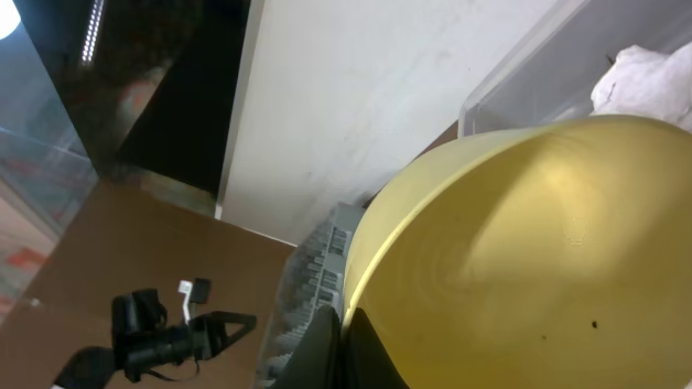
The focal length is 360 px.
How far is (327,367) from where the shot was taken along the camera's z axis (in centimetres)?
6.3

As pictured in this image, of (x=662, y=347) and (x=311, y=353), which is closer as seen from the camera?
(x=311, y=353)

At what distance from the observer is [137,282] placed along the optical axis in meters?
1.07

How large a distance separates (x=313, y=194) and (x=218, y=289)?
487mm

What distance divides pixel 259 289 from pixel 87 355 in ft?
2.25

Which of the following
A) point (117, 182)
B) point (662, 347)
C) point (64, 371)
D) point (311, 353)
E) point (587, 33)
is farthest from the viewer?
point (117, 182)

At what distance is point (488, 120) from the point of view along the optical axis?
1.258ft

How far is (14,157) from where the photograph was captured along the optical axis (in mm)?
1258

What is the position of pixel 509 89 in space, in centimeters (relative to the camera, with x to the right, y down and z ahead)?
(16.6, -10.6, 36.2)

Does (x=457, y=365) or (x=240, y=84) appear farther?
(x=240, y=84)

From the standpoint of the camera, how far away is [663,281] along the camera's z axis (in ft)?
0.41

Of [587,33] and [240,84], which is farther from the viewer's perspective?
[240,84]

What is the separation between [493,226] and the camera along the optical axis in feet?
0.47

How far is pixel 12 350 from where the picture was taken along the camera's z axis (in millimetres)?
914

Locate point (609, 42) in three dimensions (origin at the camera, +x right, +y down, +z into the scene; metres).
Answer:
(0.230, -0.133, 0.312)

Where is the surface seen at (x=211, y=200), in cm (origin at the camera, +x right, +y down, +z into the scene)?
(-43.2, 1.8, 113.9)

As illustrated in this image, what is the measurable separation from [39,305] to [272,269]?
0.66 m

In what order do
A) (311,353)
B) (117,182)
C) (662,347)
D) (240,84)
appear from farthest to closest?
(117,182)
(240,84)
(662,347)
(311,353)

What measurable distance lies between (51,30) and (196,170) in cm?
45.0

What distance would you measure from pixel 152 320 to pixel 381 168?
532 millimetres

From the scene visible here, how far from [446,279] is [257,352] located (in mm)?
1120

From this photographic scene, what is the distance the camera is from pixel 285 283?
3.781ft

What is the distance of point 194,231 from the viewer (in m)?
1.20
